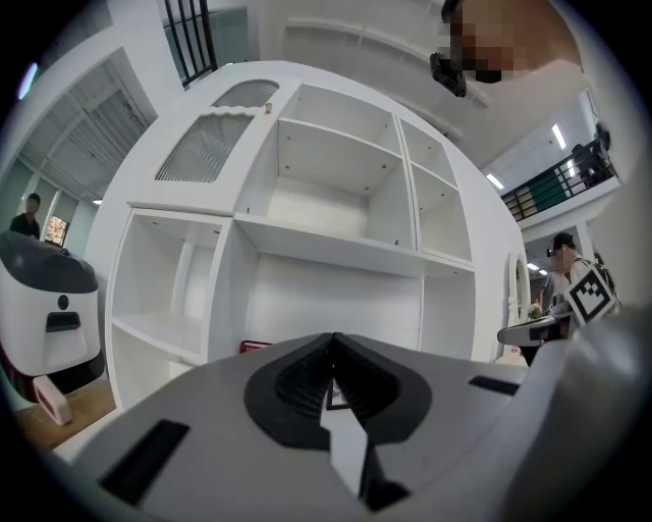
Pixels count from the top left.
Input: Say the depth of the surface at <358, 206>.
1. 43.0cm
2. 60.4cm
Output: 2
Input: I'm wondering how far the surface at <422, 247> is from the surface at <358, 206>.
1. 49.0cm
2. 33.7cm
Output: 2
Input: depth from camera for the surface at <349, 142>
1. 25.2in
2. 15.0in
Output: 2
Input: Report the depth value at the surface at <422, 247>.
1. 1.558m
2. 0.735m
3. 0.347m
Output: 3
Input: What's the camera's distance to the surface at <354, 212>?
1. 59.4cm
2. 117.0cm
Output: 1
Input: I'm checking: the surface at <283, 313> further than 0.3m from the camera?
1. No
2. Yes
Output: 2
